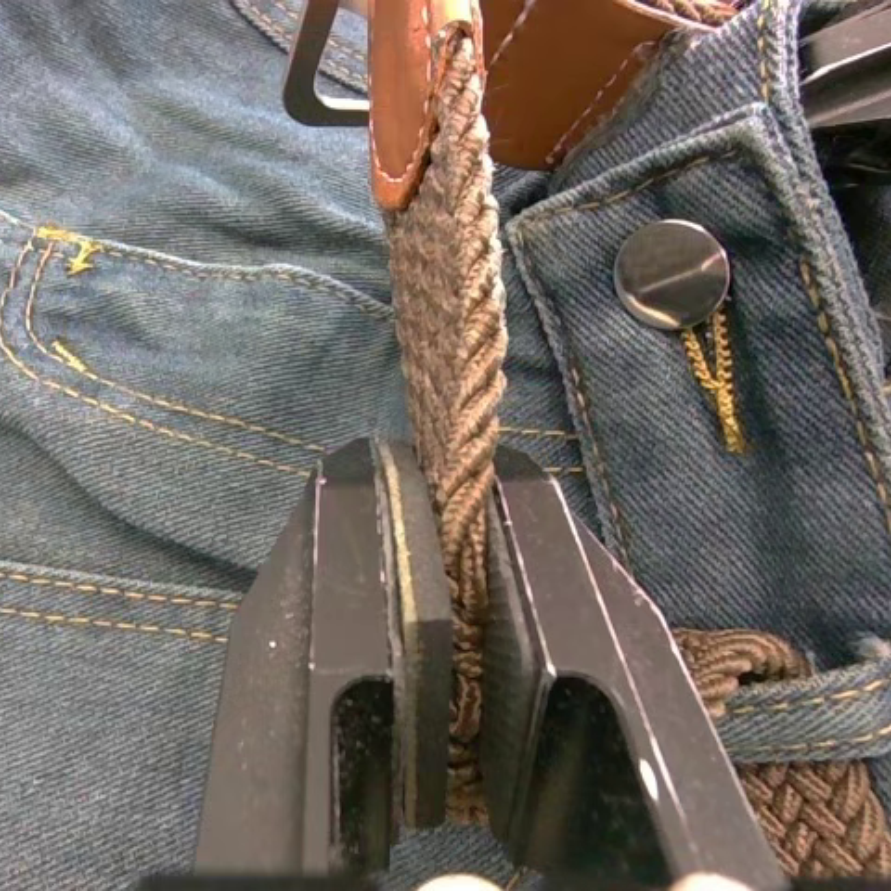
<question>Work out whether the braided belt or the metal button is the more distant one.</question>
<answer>the metal button</answer>
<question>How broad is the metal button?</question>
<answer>~1.5 cm</answer>
